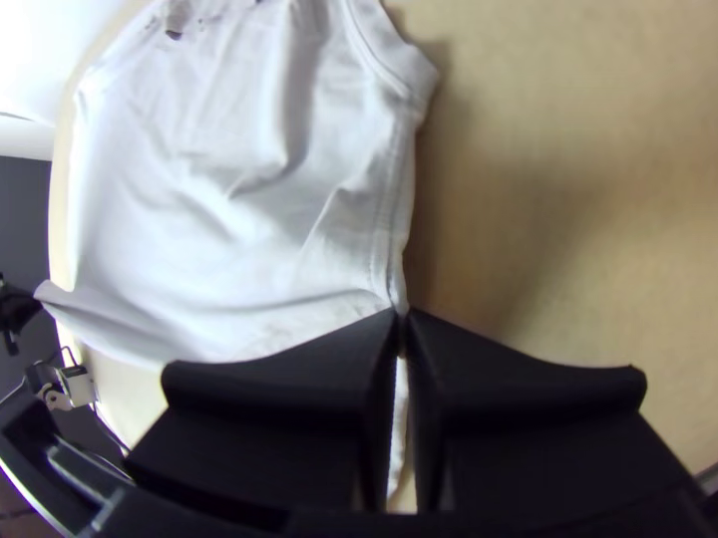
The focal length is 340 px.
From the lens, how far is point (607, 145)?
0.395 ft

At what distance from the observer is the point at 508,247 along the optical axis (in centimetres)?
14.9

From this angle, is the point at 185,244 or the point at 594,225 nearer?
the point at 594,225

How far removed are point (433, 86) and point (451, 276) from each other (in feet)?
0.320

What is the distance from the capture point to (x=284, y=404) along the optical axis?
0.040 metres

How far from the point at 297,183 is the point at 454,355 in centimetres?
15.1

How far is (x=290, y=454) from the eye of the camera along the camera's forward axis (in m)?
0.037

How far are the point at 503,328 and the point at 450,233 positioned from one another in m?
0.053

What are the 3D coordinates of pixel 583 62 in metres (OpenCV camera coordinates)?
(0.109, -0.100, 0.119)

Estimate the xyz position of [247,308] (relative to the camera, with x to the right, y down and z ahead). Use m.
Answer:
(-0.072, 0.027, 0.215)

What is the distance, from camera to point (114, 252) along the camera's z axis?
0.308 meters

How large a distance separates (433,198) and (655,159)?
11.5cm

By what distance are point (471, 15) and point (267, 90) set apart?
134 millimetres

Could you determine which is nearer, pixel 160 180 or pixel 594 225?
pixel 594 225

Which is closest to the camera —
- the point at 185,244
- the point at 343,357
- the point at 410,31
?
the point at 343,357

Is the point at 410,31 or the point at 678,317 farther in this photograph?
the point at 410,31

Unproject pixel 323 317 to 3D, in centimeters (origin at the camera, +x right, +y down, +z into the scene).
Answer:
(-1.9, 2.6, 18.5)

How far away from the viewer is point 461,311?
0.532 feet

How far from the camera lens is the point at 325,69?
0.182 meters

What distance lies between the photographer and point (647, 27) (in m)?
0.095

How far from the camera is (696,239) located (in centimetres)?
10.3

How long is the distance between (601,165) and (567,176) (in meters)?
0.018

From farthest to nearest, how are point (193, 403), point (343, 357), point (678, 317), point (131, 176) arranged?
point (131, 176) → point (678, 317) → point (343, 357) → point (193, 403)
